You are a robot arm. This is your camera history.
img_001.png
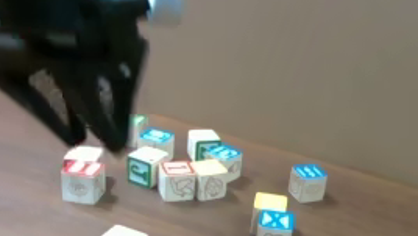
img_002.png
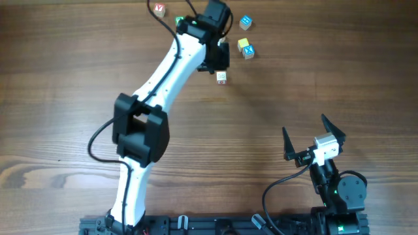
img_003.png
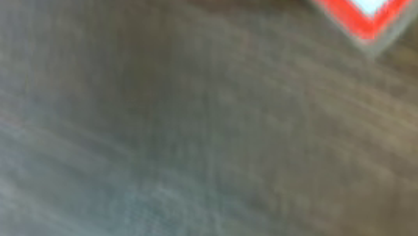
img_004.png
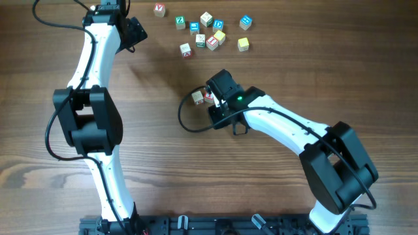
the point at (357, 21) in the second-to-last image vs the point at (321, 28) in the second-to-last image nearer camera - The point at (357, 21) in the second-to-last image.
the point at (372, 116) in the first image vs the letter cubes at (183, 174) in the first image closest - The letter cubes at (183, 174) in the first image.
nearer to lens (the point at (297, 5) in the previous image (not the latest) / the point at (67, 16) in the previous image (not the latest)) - The point at (297, 5) in the previous image (not the latest).
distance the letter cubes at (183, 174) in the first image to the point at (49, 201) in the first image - 0.123 m.
